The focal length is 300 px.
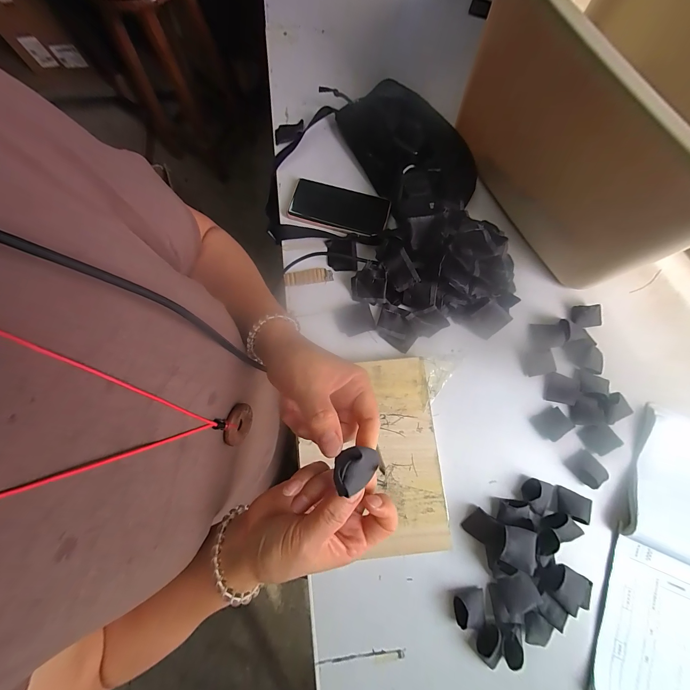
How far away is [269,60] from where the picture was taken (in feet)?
1.965

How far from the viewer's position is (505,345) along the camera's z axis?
45.4 cm

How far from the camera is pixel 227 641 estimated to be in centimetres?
98.2

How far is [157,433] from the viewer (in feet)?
0.664

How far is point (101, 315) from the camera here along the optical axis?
7.09 inches

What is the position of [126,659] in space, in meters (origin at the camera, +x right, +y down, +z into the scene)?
(-0.186, 0.269, 0.254)

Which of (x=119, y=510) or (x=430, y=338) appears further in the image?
(x=430, y=338)

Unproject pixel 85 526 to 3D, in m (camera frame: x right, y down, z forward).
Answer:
(-0.148, 0.104, 0.170)

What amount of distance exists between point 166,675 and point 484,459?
1.277 m

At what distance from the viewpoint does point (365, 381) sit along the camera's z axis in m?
0.246

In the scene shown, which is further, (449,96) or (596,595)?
(449,96)

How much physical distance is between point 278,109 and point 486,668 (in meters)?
0.918

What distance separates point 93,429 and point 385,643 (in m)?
0.425

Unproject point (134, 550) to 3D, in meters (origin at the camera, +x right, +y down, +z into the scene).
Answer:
(-0.132, 0.130, 0.187)

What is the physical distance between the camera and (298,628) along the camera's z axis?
38.89 inches

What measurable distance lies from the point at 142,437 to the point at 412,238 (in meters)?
0.386

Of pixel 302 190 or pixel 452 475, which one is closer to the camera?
pixel 452 475

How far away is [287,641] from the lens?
0.974 m

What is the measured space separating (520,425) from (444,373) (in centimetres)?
13.7

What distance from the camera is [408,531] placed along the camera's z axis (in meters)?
0.380

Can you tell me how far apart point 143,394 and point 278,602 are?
1.187 meters

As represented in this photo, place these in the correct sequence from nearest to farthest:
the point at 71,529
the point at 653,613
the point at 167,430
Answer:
1. the point at 71,529
2. the point at 167,430
3. the point at 653,613

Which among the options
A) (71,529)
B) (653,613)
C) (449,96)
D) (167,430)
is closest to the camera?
(71,529)
